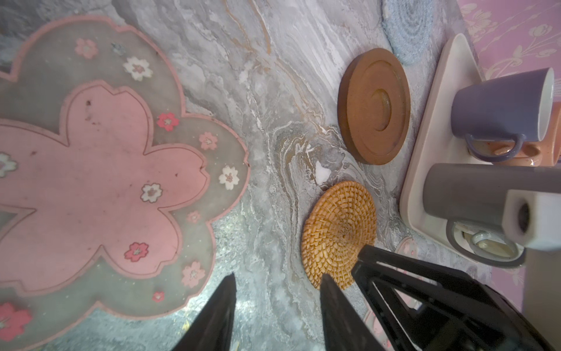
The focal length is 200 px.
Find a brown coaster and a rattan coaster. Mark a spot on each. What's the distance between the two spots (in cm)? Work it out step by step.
Brown coaster: at (375, 99), depth ≈ 20.2 cm
Rattan coaster: at (339, 227), depth ≈ 19.6 cm
Gap across the image ≈ 12.7 cm
Depth gap = 20.2 - 19.6 = 0.6 cm
Straight-line distance = sqrt(gap across the image^2 + depth gap^2) = sqrt(12.7^2 + 0.6^2) = 12.7 cm
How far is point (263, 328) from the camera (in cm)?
16.5
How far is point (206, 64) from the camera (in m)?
0.124
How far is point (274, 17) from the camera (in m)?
0.145
